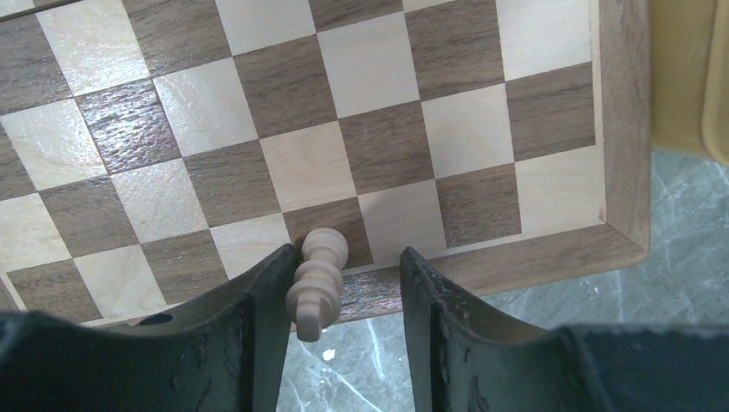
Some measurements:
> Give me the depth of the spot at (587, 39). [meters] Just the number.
0.127
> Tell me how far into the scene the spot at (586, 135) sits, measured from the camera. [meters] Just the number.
0.137
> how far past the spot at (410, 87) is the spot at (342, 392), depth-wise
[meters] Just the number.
0.072
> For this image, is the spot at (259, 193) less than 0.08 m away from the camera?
no
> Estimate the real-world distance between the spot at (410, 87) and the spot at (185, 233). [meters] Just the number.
0.105
